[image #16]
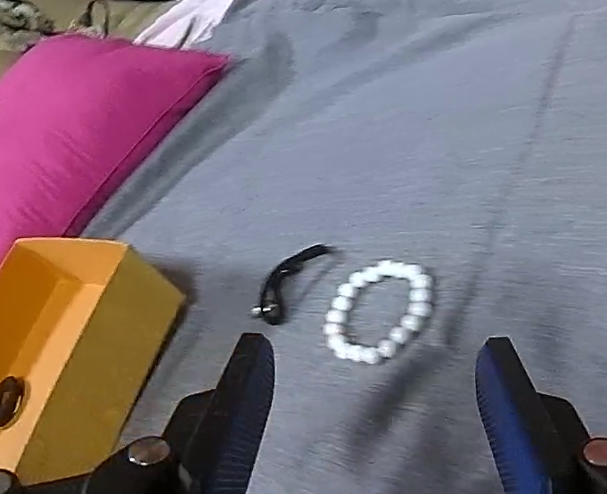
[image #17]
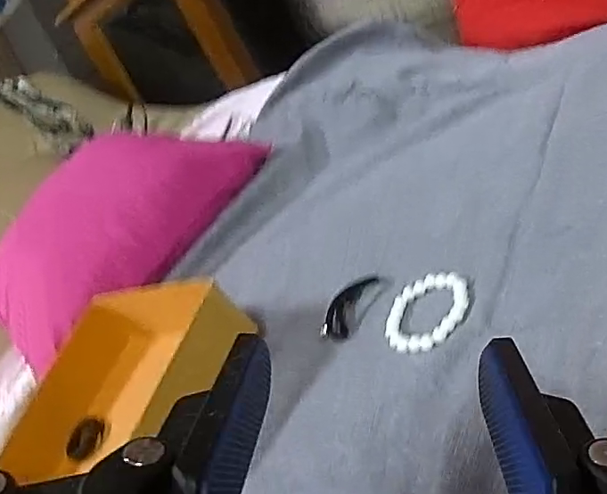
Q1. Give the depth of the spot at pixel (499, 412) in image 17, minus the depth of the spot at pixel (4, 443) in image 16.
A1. -288 millimetres

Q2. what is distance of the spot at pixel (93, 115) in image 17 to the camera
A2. 1162 millimetres

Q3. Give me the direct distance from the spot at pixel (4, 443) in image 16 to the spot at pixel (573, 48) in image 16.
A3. 582 millimetres

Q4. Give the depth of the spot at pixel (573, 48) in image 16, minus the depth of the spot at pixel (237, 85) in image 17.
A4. -744 millimetres

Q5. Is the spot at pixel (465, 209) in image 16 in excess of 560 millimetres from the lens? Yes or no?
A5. No

